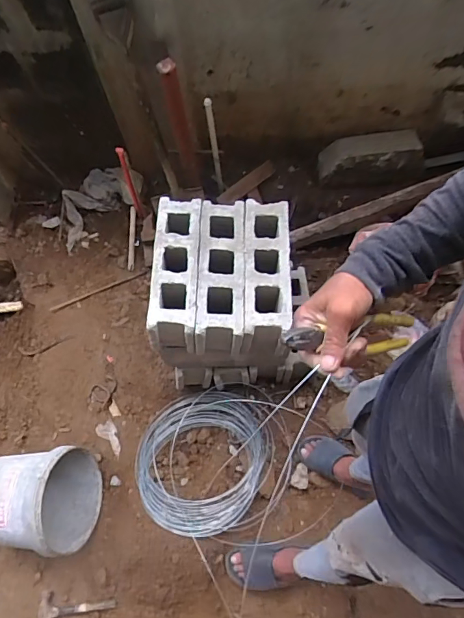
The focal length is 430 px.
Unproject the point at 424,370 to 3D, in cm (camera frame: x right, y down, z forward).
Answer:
(22.3, 7.1, 49.5)

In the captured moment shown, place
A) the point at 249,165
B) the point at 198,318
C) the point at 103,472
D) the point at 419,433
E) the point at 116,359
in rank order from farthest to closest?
the point at 249,165
the point at 116,359
the point at 103,472
the point at 198,318
the point at 419,433

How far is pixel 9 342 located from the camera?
2.012 m

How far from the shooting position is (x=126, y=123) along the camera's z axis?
1.756 m

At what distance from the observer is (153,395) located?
1648 mm

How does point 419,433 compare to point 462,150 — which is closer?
point 419,433

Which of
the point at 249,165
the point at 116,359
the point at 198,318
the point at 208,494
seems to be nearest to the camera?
the point at 198,318

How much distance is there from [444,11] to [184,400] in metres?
1.600

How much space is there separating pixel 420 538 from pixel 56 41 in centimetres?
176.9

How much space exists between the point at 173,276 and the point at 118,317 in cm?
75.8

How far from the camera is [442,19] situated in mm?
1419

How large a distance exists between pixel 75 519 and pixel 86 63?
1610mm

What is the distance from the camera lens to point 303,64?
1586mm

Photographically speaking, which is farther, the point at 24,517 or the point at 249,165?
the point at 249,165

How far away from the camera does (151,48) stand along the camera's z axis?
1.487m

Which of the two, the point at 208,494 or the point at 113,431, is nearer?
the point at 208,494

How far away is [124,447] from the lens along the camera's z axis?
1.591 m

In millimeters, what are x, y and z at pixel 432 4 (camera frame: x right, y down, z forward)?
(638, -969, 1362)

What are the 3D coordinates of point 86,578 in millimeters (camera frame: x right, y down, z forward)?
(-479, 885, 1406)

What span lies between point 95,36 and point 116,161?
0.579 m

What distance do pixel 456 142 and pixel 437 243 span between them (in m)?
1.610

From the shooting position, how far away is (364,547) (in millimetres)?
794

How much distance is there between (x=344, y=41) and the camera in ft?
4.917
